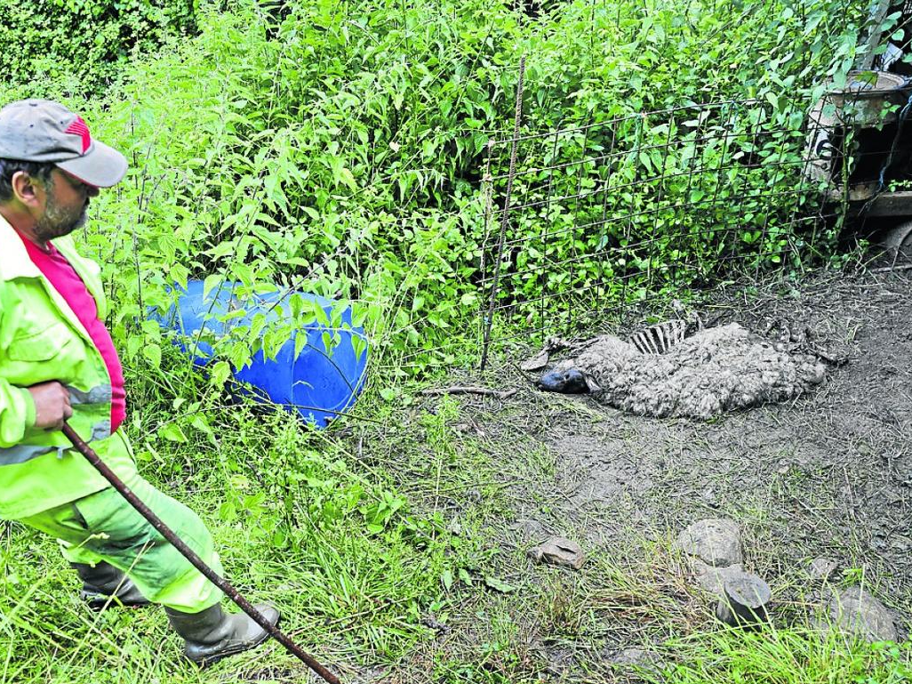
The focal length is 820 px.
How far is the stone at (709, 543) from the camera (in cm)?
306.4
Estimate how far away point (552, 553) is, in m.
3.115
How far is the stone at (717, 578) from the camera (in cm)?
288.7
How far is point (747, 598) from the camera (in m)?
2.701
